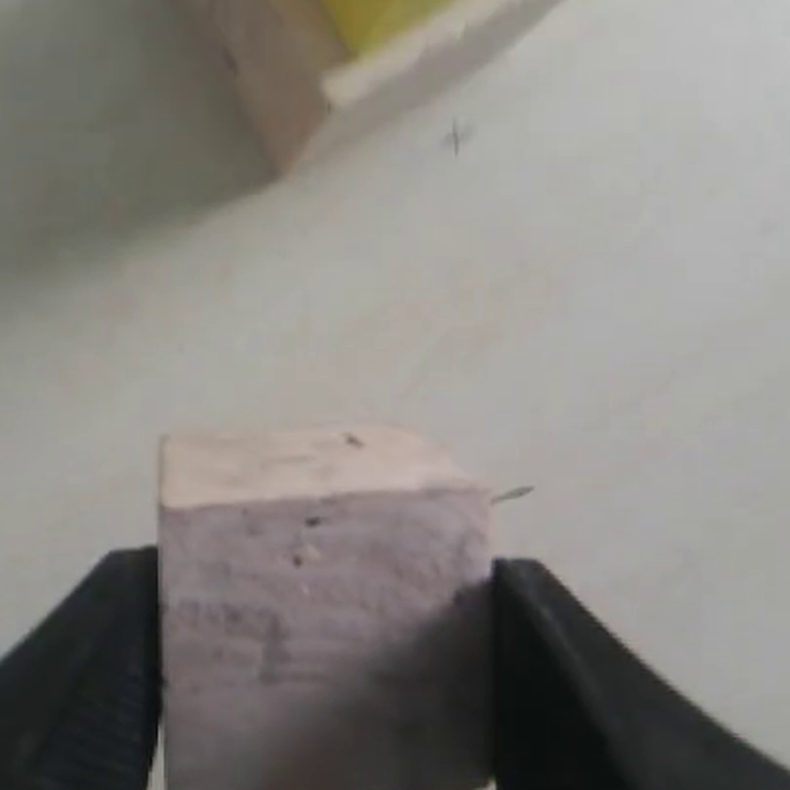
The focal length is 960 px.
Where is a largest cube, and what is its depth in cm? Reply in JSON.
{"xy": [324, 560], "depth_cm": 10.8}
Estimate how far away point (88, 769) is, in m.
0.09
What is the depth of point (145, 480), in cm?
26.9
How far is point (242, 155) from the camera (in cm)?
27.0
